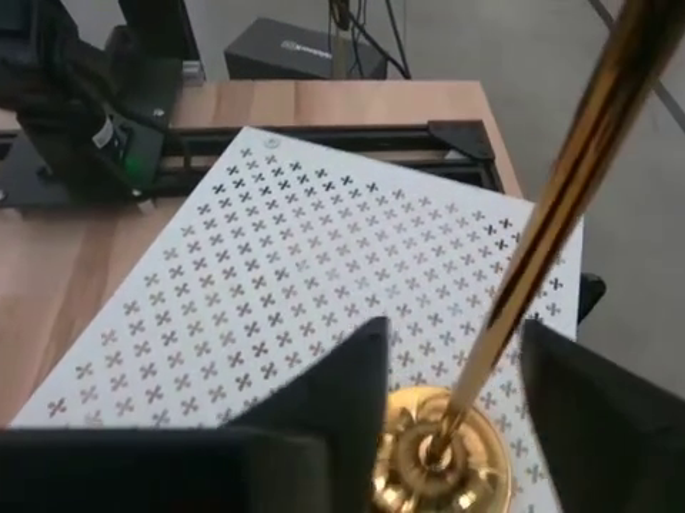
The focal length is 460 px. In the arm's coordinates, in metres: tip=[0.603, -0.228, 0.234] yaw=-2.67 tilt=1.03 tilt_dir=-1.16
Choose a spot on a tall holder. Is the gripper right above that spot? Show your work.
Tall holder: at (441, 470)
Where the gripper would land: (416, 442)
Offset right in the picture: about 0.010 m
Offset up in the picture: about -0.009 m
Picture right, in the arm's axes = (cos(yaw), sin(yaw)) = (cos(-2.67), sin(-2.67)) = (-0.891, -0.454)
Picture up, in the arm's axes = (-sin(yaw), cos(yaw)) = (0.454, -0.891)
Move = offset right * picture right + offset up * picture up = 0.010 * (-0.891, -0.454) + (-0.009) * (0.454, -0.891) = (-0.013, 0.003) m
Target = tip + move = (0.603, -0.228) + (-0.013, 0.003) = (0.590, -0.225) m
Distance to move = sqrt((-0.013)^2 + 0.003^2) = 0.013 m
Lined up (within 0.02 m)? 0.013 < 0.02, so yes
